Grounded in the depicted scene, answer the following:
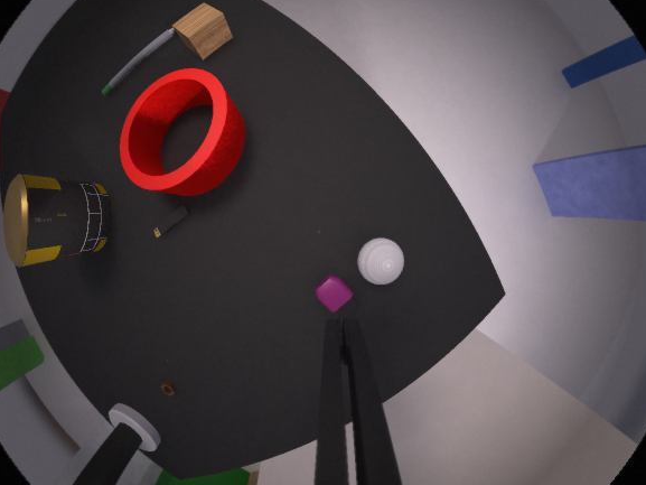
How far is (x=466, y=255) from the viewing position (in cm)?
19.5

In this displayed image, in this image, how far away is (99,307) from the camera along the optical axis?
7.01 inches

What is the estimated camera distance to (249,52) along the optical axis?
0.165 metres

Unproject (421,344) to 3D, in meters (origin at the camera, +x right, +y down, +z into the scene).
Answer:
(0.097, 0.099, 0.201)

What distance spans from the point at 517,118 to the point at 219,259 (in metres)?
1.634

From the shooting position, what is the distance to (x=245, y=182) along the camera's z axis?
7.00 inches

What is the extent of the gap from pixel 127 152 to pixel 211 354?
7.53 inches

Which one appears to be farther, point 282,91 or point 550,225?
point 550,225

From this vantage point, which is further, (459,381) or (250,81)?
(459,381)

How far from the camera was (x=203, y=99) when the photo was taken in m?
0.156

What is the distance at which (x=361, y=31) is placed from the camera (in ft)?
2.726

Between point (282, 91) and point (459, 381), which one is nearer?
point (282, 91)

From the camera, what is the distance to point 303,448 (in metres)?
0.404

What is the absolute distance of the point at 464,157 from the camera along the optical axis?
92.0 centimetres

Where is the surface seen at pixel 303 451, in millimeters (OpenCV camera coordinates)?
(-43, 489, 393)

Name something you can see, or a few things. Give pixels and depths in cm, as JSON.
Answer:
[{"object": "marker", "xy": [138, 61], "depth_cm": 14.7}, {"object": "plug", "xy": [336, 296], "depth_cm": 17.8}, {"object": "can", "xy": [72, 218], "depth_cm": 11.4}, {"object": "ball", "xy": [381, 261], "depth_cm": 15.5}, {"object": "nut", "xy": [167, 389], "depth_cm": 18.8}, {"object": "block", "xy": [203, 30], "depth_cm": 12.8}]

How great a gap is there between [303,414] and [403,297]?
0.163 metres

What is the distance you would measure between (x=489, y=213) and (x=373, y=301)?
1.109 m
